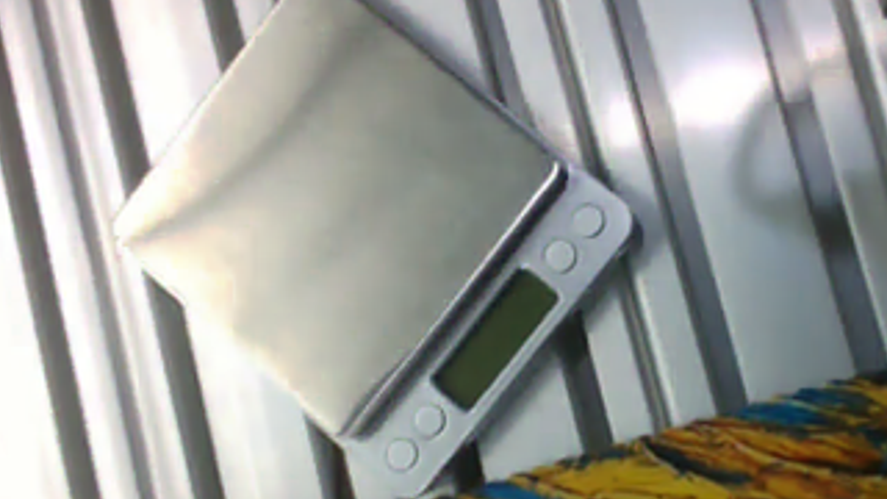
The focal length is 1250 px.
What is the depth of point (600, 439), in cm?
35.4
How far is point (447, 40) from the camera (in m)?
0.37
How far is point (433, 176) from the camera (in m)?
0.35
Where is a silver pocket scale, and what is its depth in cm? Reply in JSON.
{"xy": [367, 225], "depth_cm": 35.4}
